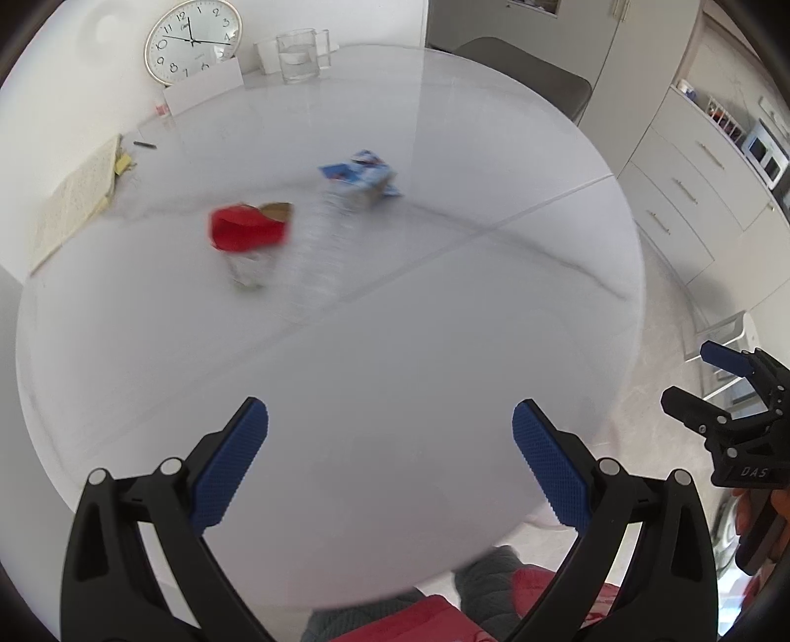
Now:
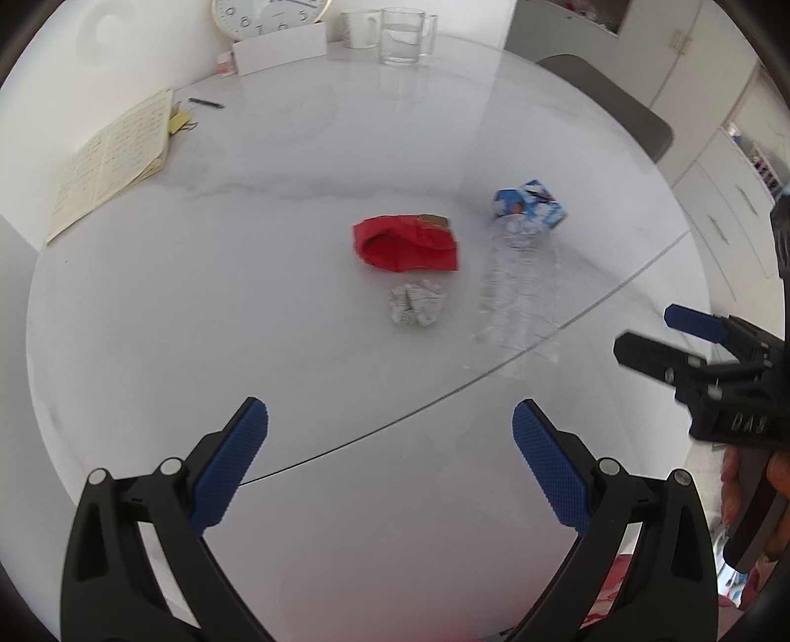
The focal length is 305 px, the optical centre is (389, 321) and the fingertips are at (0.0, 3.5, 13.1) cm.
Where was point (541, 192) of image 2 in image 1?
[370, 159]
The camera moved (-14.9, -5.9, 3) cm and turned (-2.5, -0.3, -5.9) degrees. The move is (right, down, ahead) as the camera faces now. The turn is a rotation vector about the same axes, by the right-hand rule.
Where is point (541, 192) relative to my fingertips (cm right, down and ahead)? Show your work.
Match in image 1: (370, 159)
Lens distortion: too large to triangulate
Depth ≈ 25.2 cm
Right of the camera ≈ 14.9 cm
Down from the camera ≈ -12.7 cm
Offset = (right, down, depth) - fingertips = (14.9, -12.7, 25.2) - (0.0, 3.5, 13.1) = (14.9, -16.2, 12.1) cm
Between the fingers? no
